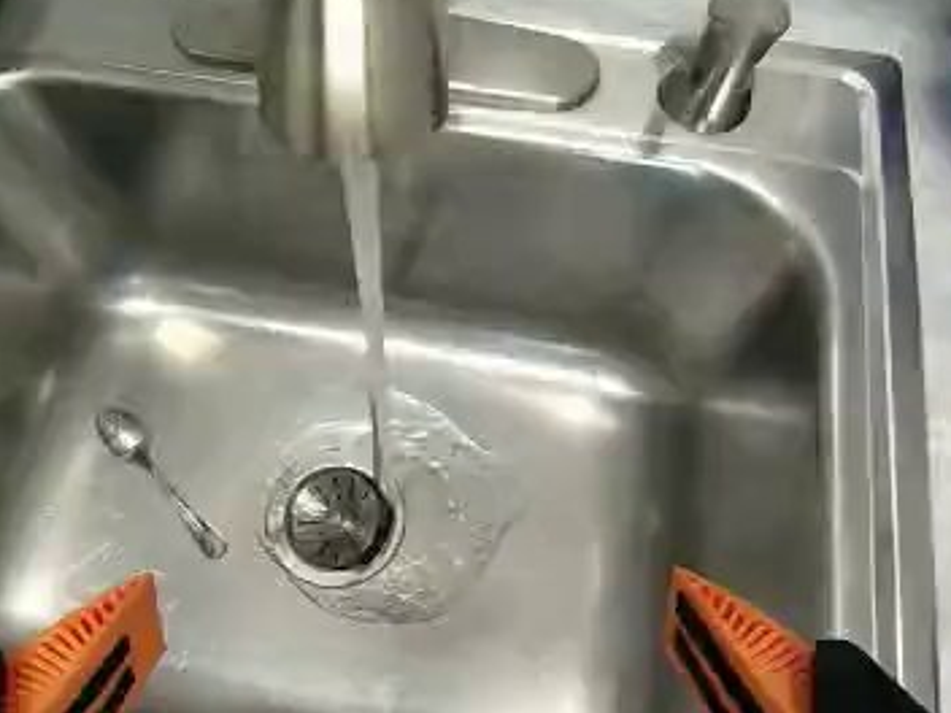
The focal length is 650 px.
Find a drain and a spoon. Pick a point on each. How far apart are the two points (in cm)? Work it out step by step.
Drain: pixel (339, 527), depth ~ 53.3 cm
Spoon: pixel (122, 428), depth ~ 53.7 cm
Offset across the image ~ 19.8 cm
Depth offset = 53.7 - 53.3 = 0.4 cm
Distance = sqrt(offset across the image**2 + depth offset**2) = sqrt(19.8**2 + 0.4**2) = 19.8 cm
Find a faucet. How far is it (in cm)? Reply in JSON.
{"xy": [349, 22], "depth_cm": 15.8}
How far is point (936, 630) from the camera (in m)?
0.295
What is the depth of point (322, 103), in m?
0.165
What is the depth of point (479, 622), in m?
0.505
